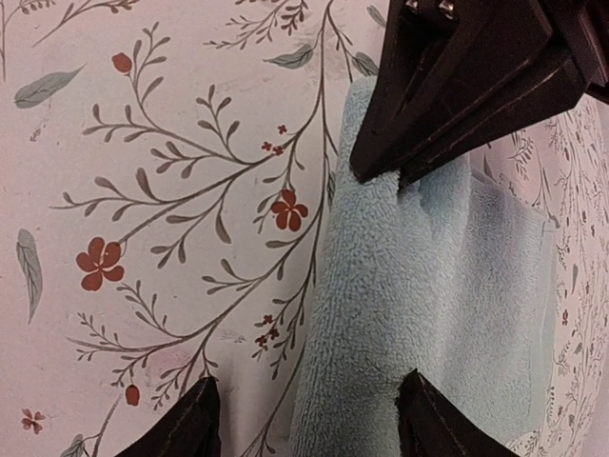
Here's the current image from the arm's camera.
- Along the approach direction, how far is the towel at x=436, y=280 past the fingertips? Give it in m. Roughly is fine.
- Approximately 0.03 m.
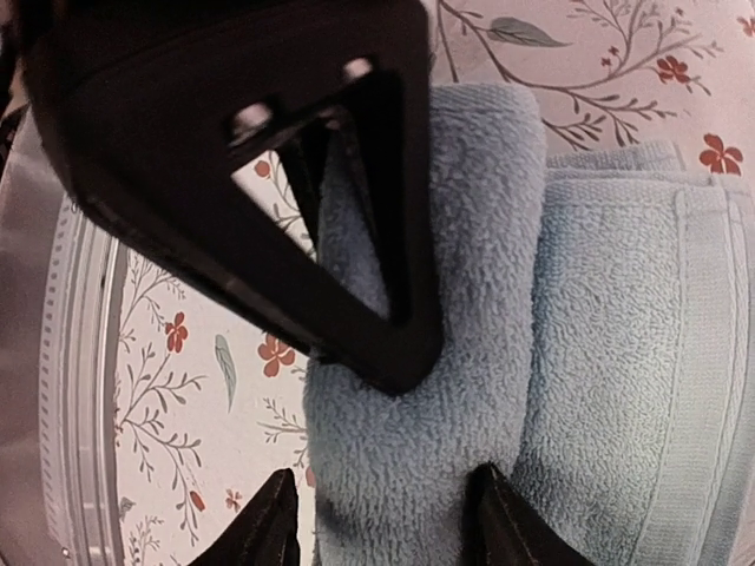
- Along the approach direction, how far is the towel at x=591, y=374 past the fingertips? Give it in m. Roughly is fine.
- Approximately 0.01 m.
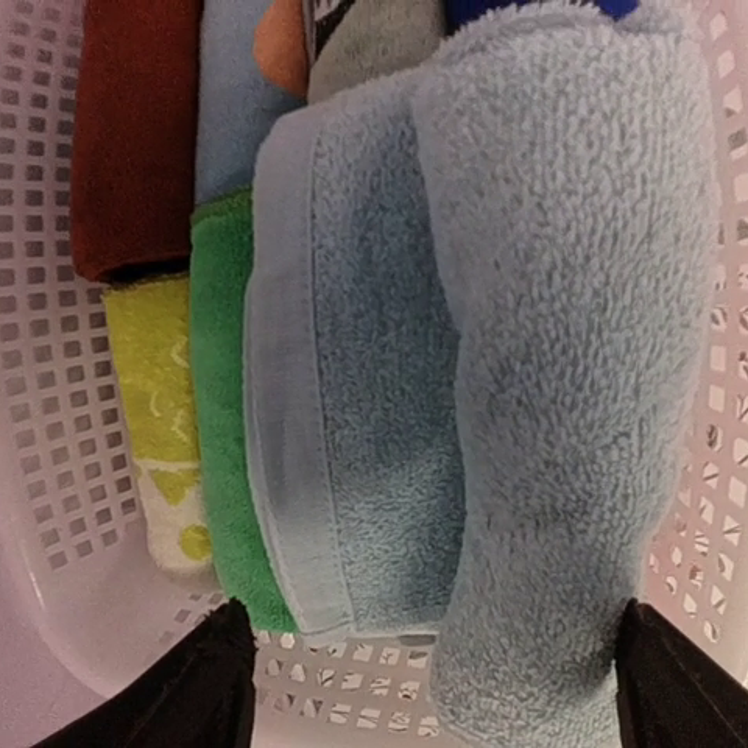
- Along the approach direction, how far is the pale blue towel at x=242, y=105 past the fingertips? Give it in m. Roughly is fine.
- Approximately 0.12 m.
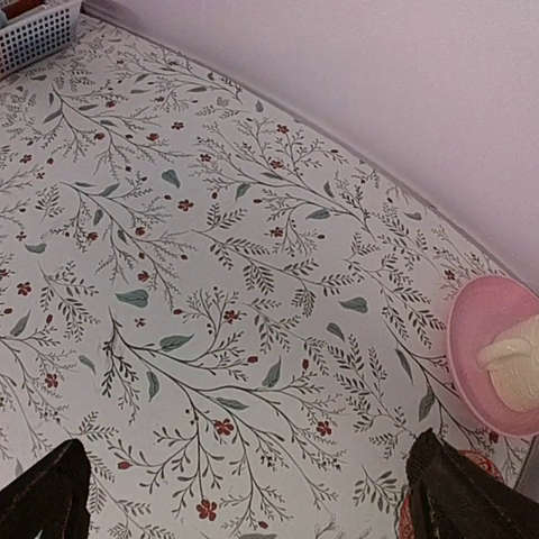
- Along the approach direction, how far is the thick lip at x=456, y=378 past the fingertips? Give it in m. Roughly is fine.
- Approximately 0.19 m.
